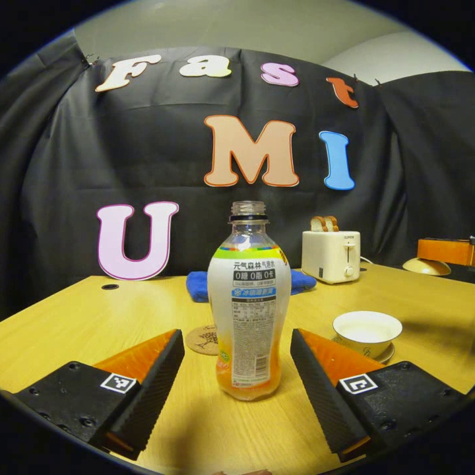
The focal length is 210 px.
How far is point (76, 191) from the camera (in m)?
0.558
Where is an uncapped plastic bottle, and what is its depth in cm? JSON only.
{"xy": [249, 310], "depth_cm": 13.2}
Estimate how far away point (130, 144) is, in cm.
60.1
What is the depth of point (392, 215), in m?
0.707
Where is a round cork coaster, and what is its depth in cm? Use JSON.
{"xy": [203, 340], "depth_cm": 26.6}
